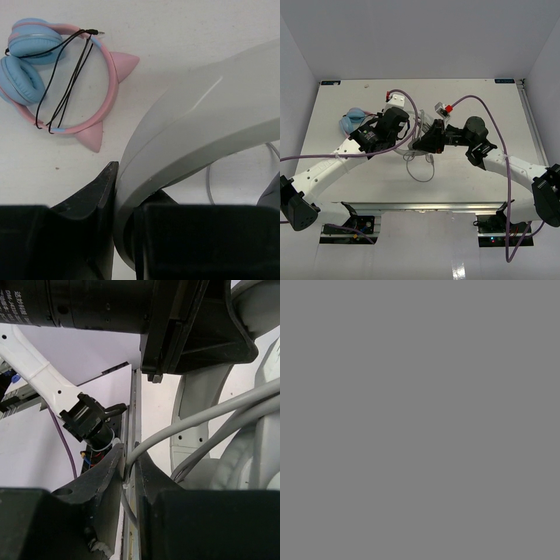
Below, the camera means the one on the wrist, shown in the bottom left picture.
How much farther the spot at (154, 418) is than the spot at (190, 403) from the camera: 32.9 centimeters.
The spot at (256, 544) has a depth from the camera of 2.9 centimeters.
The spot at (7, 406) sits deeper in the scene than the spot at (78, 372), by 20.9 centimeters.
